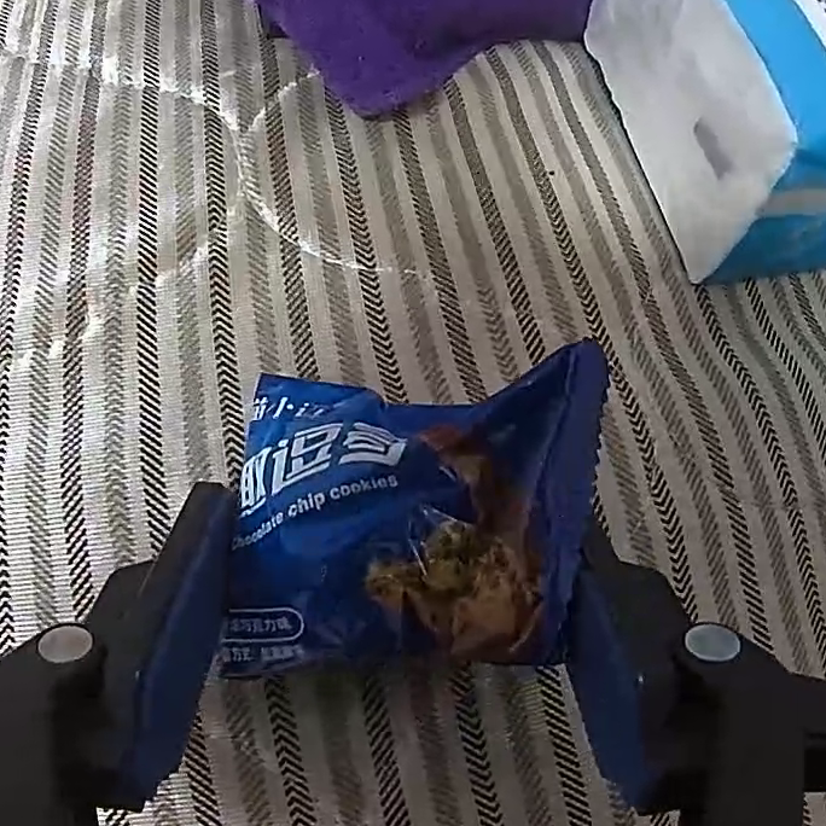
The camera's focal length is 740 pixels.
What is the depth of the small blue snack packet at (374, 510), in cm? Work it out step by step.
True size: about 5.3 cm
Endpoints: (239, 516), (591, 501)
Size in the image = sqrt((591 - 239)^2 + (516 - 501)^2) = 352 px
Distance = focal length * true size / size in the image = 740 * 5.3 / 352 = 11.1 cm
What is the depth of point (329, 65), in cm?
16.9
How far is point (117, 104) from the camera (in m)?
0.18
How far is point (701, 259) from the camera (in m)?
0.16
